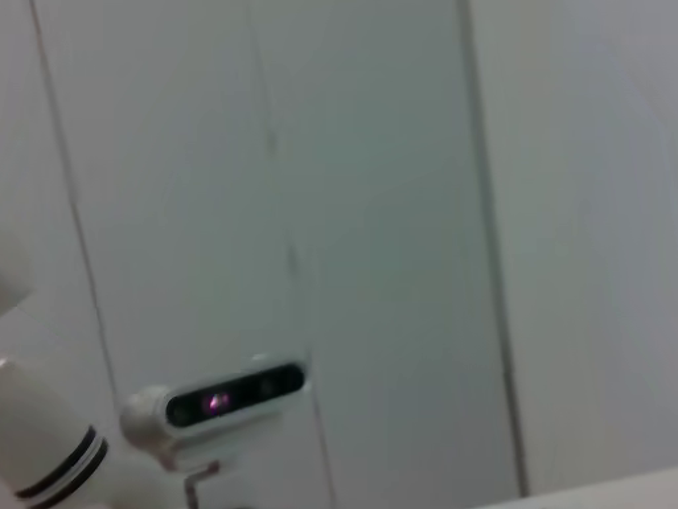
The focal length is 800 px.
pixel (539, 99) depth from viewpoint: 1.1m
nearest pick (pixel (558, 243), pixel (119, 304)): Pixel (558, 243)
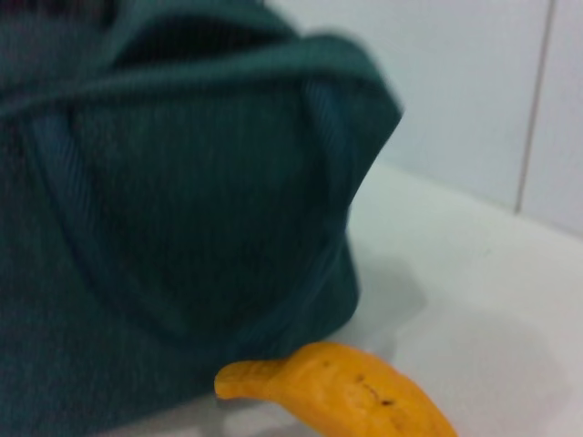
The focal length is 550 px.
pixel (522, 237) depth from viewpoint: 0.5m
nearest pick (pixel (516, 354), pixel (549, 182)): Pixel (516, 354)
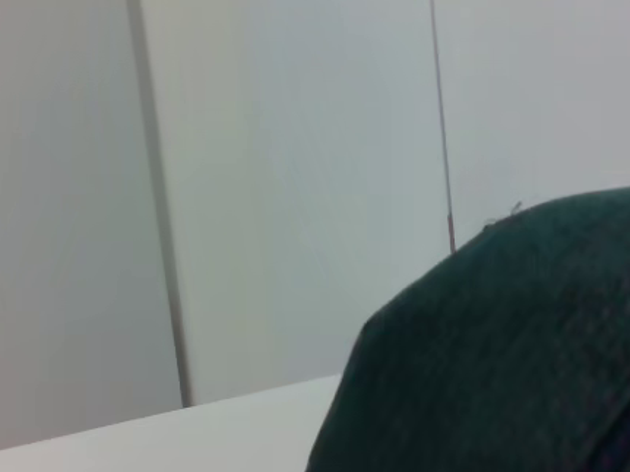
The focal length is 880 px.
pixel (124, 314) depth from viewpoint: 1.4m
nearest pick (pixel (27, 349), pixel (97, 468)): Pixel (97, 468)
